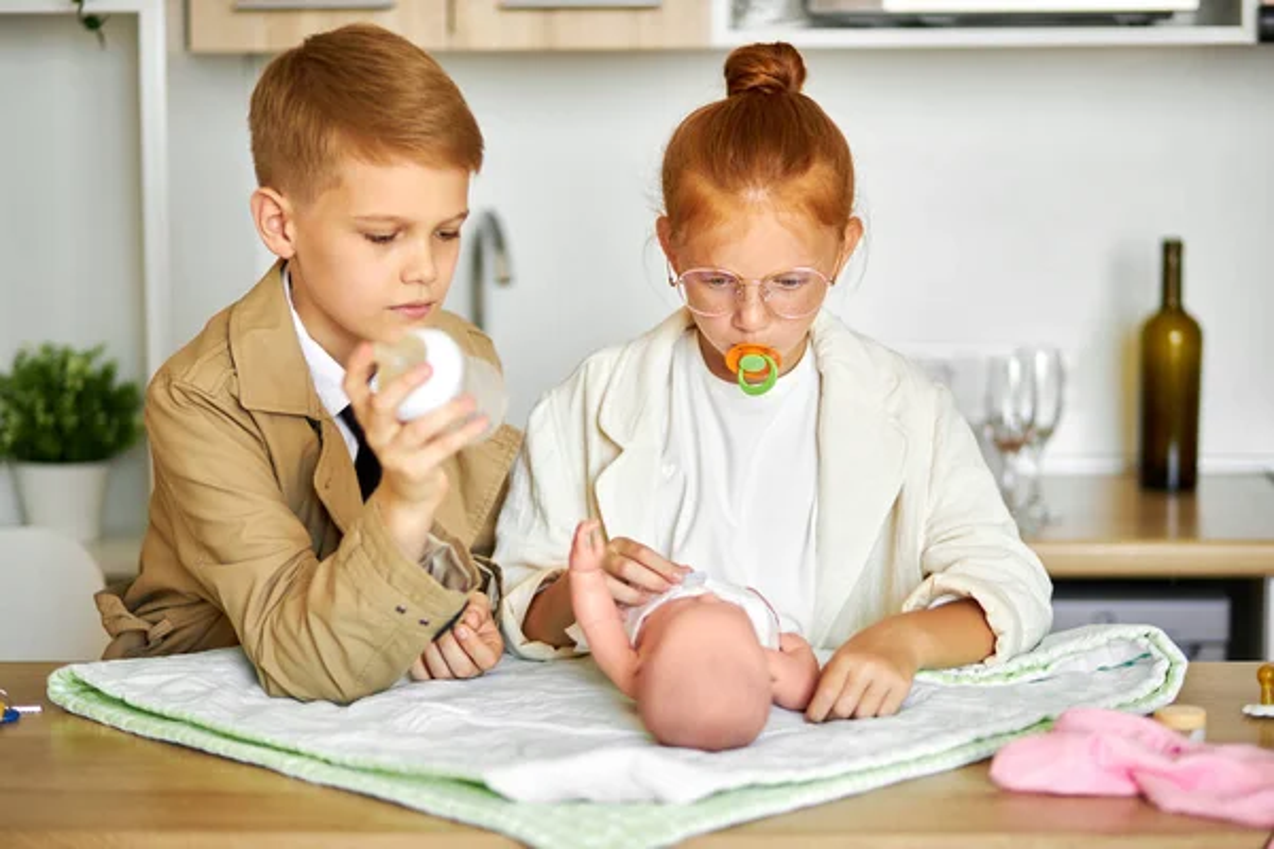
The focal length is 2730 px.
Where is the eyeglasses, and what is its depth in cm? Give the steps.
Pixel: (735, 291)
Edges: (669, 283), (827, 291)
Span in pixels = sqrt((827 - 669)^2 + (291 - 283)^2) = 158 px
True span ≈ 12.8 cm
Distance from the camera = focal length * true span / span in pixels = 2730 * 12.8 / 158 = 221.2 cm
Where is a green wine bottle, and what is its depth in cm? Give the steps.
Pixel: (1171, 387)
Edges: (1168, 491), (1173, 238)
Span in pixels = sqrt((1173 - 1168)^2 + (491 - 238)^2) = 253 px
True span ≈ 32.1 cm
Distance from the camera = focal length * true span / span in pixels = 2730 * 32.1 / 253 = 346.4 cm
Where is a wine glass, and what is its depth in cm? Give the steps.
Pixel: (1041, 423)
Edges: (1035, 525), (1045, 347)
Span in pixels = sqrt((1045 - 1035)^2 + (525 - 347)^2) = 178 px
True span ≈ 21.9 cm
Distance from the camera = focal length * true span / span in pixels = 2730 * 21.9 / 178 = 335.9 cm
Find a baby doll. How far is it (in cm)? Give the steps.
Pixel: (691, 654)
Edges: (572, 588), (801, 709)
Span in pixels = sqrt((801 - 572)^2 + (709 - 588)^2) = 259 px
True span ≈ 18.6 cm
Distance from the camera = focal length * true span / span in pixels = 2730 * 18.6 / 259 = 196.1 cm
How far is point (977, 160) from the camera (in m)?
3.631
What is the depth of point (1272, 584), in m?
3.123
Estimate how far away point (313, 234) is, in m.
2.231
